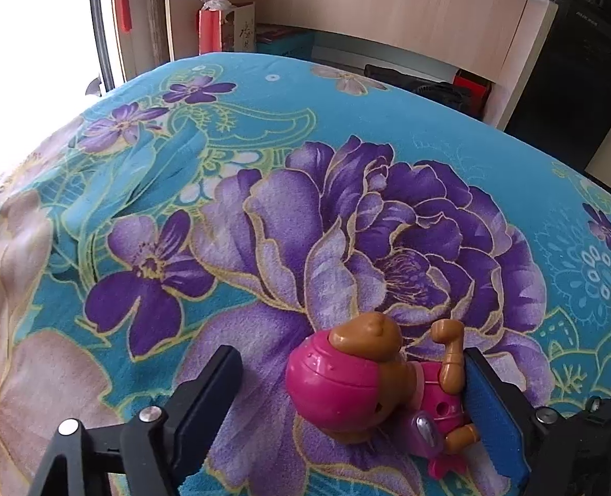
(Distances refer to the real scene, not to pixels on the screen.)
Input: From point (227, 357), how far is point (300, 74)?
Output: The direct distance between point (227, 357) and point (300, 74) works out to 26.7 centimetres.
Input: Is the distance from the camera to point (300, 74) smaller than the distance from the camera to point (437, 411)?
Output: no
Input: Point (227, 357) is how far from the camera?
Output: The photo places point (227, 357) at a depth of 10.3 centimetres.
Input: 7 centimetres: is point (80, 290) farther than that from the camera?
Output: yes
